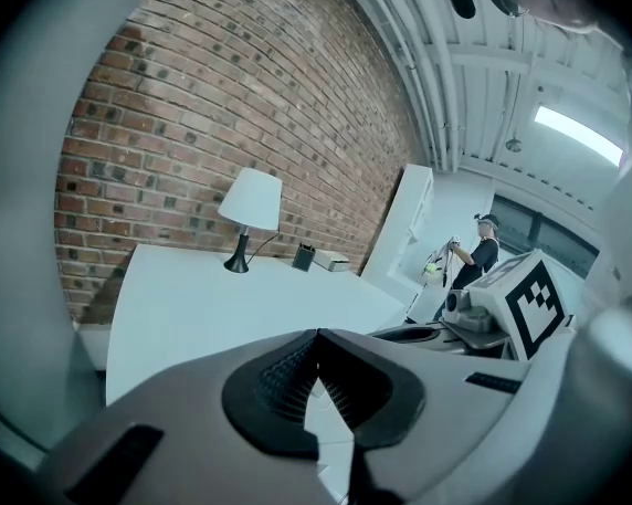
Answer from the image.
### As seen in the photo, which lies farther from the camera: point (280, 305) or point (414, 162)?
point (414, 162)

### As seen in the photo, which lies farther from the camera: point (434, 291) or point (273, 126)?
point (434, 291)

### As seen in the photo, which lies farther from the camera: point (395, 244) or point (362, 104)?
point (395, 244)

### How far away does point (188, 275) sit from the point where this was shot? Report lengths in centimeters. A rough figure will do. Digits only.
43

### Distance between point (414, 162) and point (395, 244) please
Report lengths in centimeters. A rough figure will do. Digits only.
123

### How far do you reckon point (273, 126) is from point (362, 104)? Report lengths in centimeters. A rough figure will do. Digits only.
71

